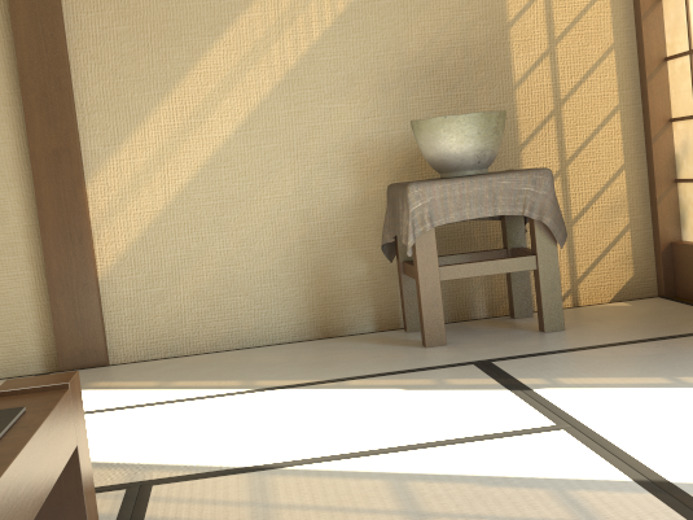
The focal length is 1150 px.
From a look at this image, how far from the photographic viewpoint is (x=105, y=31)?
457cm

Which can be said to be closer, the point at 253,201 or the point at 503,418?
the point at 503,418

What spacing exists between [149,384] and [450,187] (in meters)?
1.26

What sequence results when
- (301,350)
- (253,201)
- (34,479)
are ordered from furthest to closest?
(253,201)
(301,350)
(34,479)

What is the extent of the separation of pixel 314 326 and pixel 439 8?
54.8 inches

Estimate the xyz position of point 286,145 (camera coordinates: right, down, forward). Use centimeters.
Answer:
(-24, -46, 467)

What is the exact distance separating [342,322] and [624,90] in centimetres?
152

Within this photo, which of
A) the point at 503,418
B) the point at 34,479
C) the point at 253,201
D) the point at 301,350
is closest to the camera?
the point at 34,479

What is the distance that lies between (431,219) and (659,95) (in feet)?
4.28

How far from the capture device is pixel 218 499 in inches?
95.2

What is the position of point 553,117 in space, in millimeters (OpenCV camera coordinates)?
(860, -591, 4778)

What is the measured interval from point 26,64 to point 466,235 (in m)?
1.88

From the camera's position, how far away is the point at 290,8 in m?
4.64

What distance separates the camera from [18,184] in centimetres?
458

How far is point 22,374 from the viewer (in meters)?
4.63

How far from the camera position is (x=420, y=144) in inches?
169

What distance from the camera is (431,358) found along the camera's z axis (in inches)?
153

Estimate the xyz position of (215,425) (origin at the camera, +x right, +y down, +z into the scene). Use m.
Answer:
(-0.36, 0.46, 3.18)

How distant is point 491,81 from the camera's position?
15.5 feet

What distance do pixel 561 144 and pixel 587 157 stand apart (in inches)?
4.9

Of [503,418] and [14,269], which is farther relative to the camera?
[14,269]

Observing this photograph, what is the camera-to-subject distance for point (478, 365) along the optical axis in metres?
3.66

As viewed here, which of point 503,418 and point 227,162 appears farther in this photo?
point 227,162
